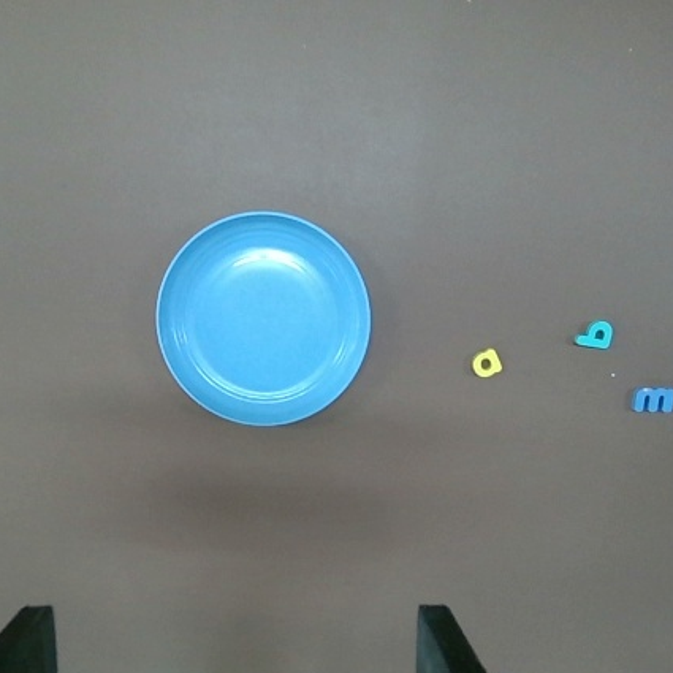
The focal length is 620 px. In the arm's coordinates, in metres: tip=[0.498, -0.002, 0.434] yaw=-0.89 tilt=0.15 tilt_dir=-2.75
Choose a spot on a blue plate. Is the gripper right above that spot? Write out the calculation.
Blue plate: pixel (263, 309)
Going straight down, the gripper lands at: (286, 346)
Offset right in the image ≈ -0.021 m
Offset up in the image ≈ 0.035 m
Image right, in the arm's axes = (cos(yaw), sin(yaw)) = (cos(-0.89), sin(-0.89)) = (0.629, -0.777)
Image up, in the arm's axes = (-sin(yaw), cos(yaw)) = (0.777, 0.629)
Move = offset right × image right + offset up × image up = -0.021 × (0.629, -0.777) + 0.035 × (0.777, 0.629) = (0.014, 0.038) m
Target = tip + move = (0.498, -0.002) + (0.014, 0.038) = (0.512, 0.036) m
Distance to move = √(0.014² + 0.038²) = 0.040 m
Lined up (within 0.02 m)? 0.040 ≥ 0.02, so no
